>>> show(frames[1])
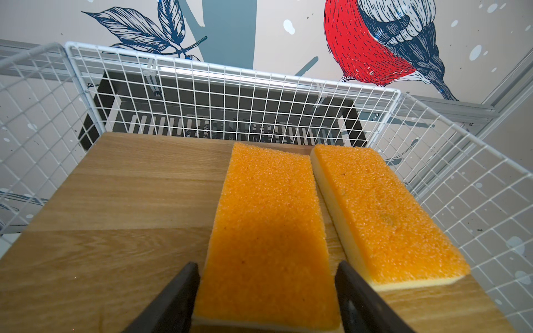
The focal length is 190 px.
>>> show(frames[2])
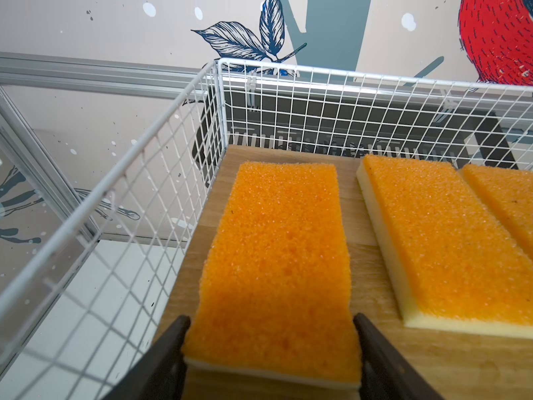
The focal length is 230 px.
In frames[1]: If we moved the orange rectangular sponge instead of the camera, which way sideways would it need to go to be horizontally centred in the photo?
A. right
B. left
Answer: B. left
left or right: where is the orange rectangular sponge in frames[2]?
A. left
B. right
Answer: B. right
